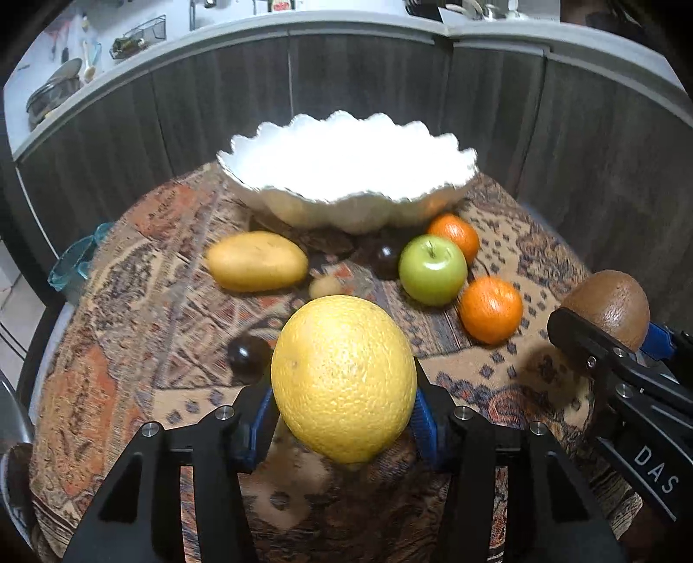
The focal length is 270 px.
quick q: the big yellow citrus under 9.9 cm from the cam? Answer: yes
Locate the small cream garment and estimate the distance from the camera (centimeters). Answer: no small cream garment in this image
